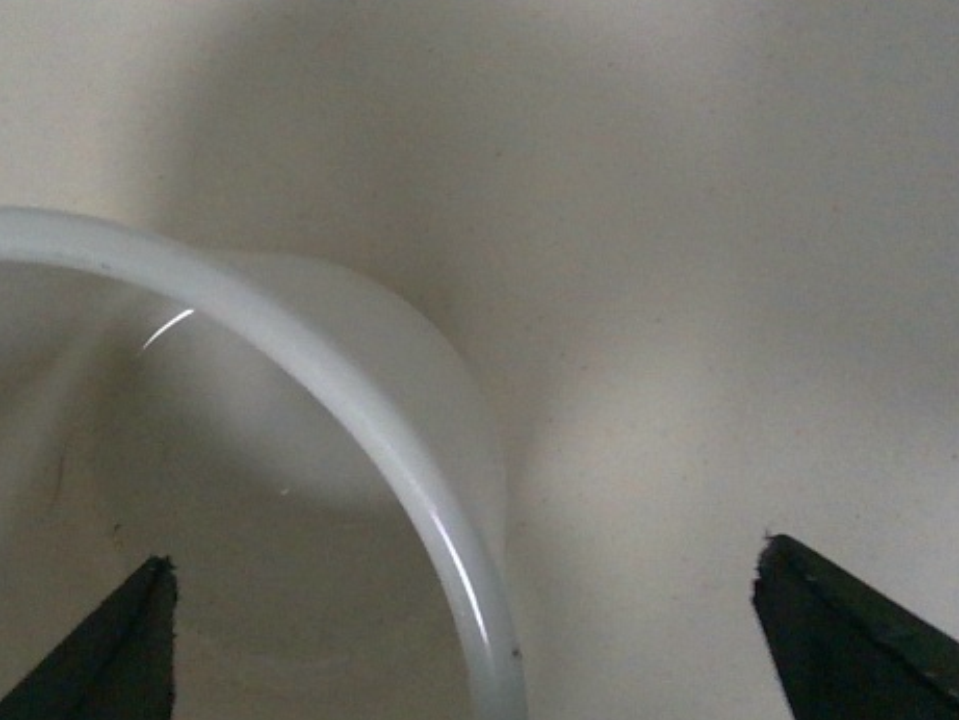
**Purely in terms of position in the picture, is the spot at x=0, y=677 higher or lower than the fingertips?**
lower

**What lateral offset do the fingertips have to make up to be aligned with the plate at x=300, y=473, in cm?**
2 cm to the left

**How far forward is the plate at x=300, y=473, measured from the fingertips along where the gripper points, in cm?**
about 5 cm

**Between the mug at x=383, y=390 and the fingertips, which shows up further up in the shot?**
the mug at x=383, y=390

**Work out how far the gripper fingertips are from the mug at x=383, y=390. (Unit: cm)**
about 3 cm

